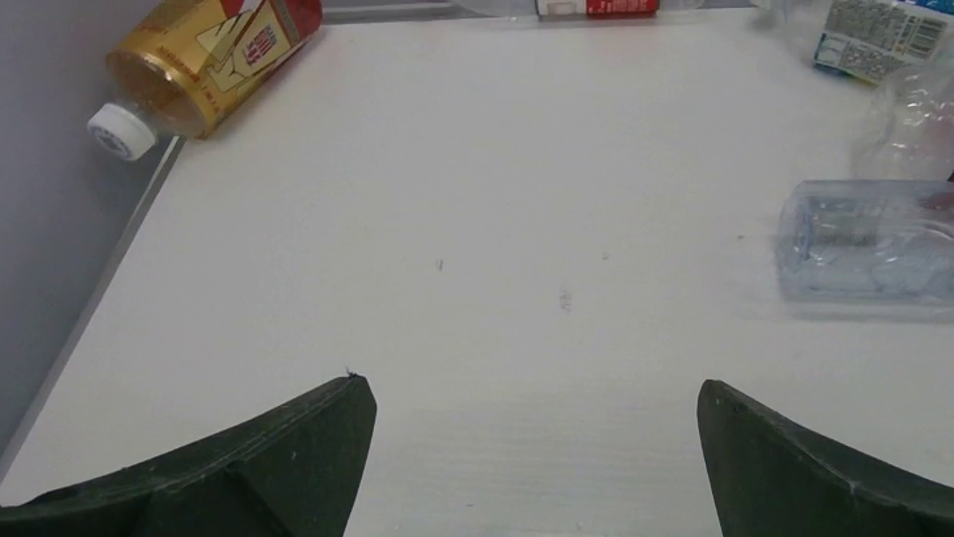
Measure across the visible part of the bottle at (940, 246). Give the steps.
Actual size ≈ 5.2 cm
Edges: (939, 298), (942, 183)
Apparent size = sqrt((942 - 939)^2 + (298 - 183)^2) = 115 px
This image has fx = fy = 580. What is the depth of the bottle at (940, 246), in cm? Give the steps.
Depth = focal length * actual size / apparent size = 580 * 5.2 / 115 = 26.2 cm
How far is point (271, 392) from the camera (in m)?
0.281
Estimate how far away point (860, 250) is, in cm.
25.4
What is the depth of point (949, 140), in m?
0.278
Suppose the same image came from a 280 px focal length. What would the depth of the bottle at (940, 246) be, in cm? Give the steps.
Depth = focal length * actual size / apparent size = 280 * 5.2 / 115 = 12.7 cm
